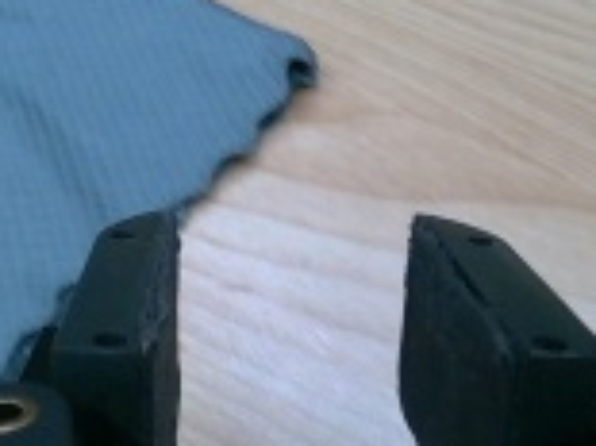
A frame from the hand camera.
The z-distance from the camera to pixel x=328, y=1 is 0.209 m.
Pixel x=444, y=167 appears at a camera distance of 0.173 m.
Pixel x=282, y=336 lies at roughly 0.150 m from the camera.
Pixel x=251, y=424 has a depth from the camera of 0.140 m.
The camera sees pixel x=563, y=347 at a depth of 0.071 m.
Of pixel x=90, y=432 and pixel x=447, y=117, the lower depth value goes to pixel x=90, y=432.
